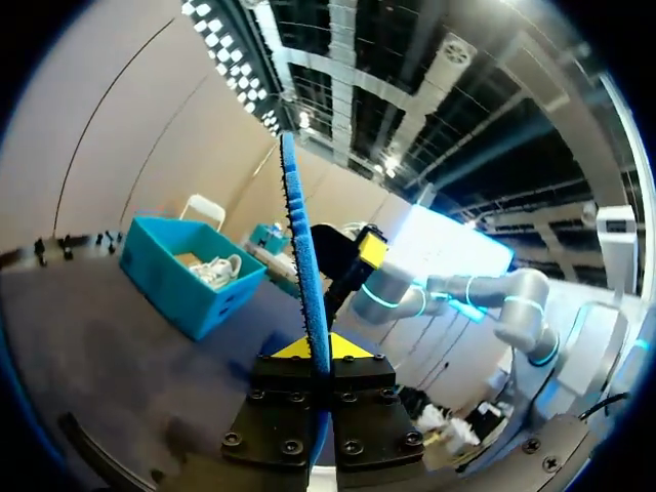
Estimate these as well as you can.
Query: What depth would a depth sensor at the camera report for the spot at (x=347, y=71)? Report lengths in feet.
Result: 11.8 feet
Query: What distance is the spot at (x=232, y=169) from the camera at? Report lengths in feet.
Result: 7.6 feet
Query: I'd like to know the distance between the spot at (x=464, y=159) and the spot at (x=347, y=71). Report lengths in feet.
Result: 11.8 feet
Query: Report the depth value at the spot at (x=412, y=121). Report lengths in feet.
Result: 13.6 feet
